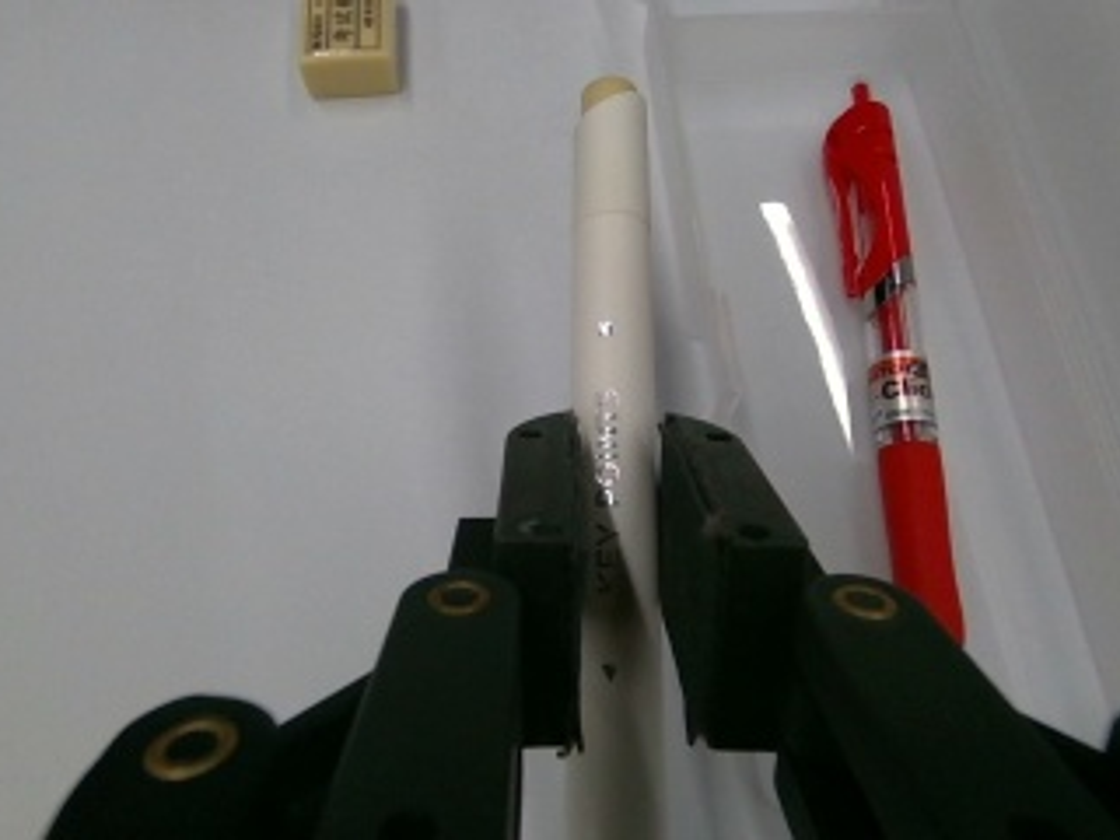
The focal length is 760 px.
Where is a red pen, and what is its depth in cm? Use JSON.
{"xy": [859, 134], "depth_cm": 17.6}
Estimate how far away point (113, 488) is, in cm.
15.8
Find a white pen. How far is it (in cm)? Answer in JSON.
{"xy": [617, 764], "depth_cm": 8.5}
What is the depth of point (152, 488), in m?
0.158
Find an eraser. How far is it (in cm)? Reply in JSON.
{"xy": [348, 40], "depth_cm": 18.5}
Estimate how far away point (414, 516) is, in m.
0.155
